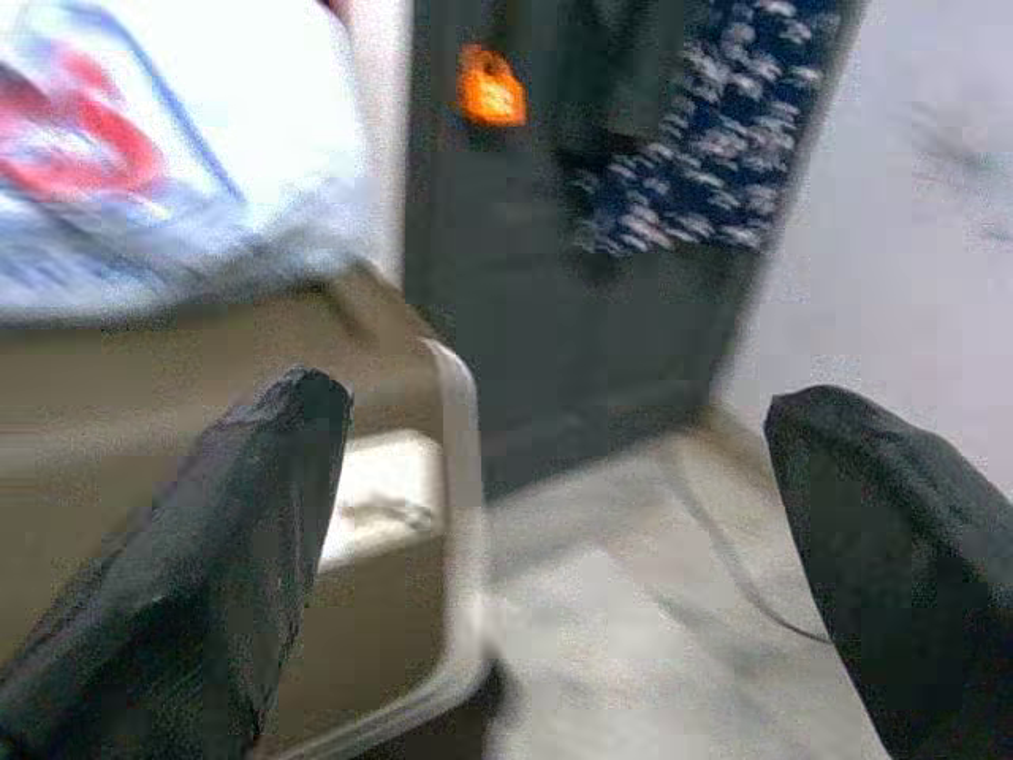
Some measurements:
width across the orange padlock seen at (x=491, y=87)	0.080 m.
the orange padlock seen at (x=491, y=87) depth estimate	0.758 m.
